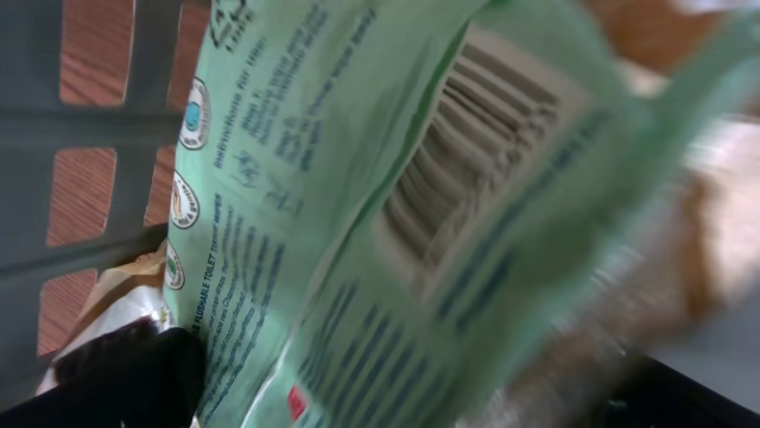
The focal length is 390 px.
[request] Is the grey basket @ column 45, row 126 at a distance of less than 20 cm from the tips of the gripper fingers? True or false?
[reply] true
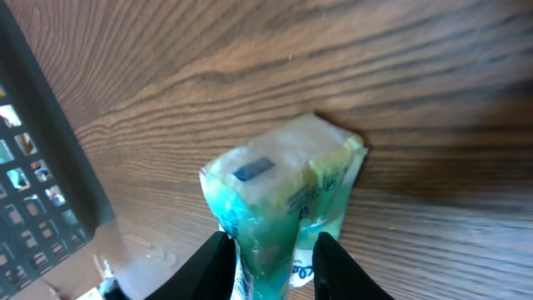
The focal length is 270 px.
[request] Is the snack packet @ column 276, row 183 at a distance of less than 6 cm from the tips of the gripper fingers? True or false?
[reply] true
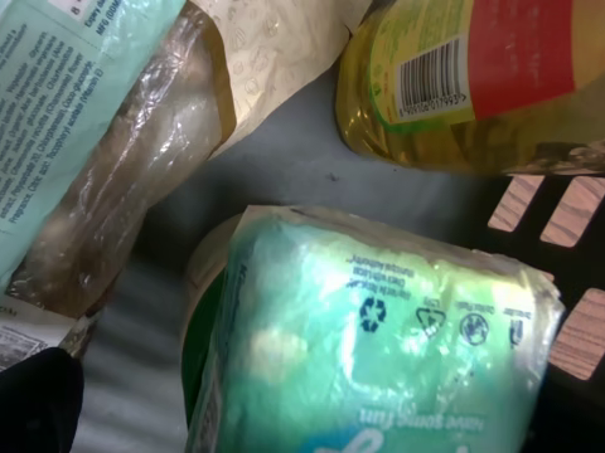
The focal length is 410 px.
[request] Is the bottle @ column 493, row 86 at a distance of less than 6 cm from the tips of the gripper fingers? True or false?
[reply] false
